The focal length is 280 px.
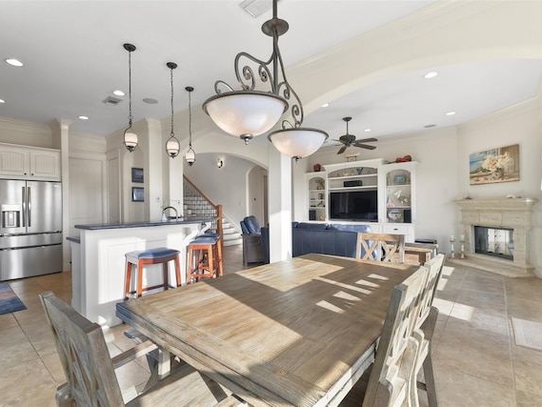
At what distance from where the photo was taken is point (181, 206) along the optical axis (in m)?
4.88

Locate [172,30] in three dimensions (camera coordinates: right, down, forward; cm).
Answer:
(-87, -153, 240)

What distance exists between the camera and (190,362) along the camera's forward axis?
896 millimetres

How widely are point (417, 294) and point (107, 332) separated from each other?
3.73ft

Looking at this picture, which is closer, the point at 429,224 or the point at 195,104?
the point at 195,104

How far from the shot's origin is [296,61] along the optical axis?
2.88 meters

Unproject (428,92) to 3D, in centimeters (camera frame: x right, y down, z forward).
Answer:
(224, -158, 408)

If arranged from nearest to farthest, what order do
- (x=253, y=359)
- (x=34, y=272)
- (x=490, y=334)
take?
(x=253, y=359) < (x=490, y=334) < (x=34, y=272)

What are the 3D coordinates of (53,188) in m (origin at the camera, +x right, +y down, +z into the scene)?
(-3.86, -0.27, 4.70)

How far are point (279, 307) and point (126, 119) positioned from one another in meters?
4.82

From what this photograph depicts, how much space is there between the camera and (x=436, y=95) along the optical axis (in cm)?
420

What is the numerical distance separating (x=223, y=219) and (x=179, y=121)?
484 cm

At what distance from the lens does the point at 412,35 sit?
232 centimetres

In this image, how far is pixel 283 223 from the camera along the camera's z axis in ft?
10.3

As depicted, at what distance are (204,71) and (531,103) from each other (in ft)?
16.6

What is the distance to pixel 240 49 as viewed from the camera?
8.84 ft

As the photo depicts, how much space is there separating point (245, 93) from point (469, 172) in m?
6.05

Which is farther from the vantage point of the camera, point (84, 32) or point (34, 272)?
point (34, 272)

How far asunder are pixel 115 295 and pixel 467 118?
6474mm

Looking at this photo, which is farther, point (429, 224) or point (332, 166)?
point (332, 166)

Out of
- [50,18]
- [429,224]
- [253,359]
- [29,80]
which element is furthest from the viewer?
[429,224]

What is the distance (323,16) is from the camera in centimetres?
224

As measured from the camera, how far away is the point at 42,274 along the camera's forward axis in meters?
4.58
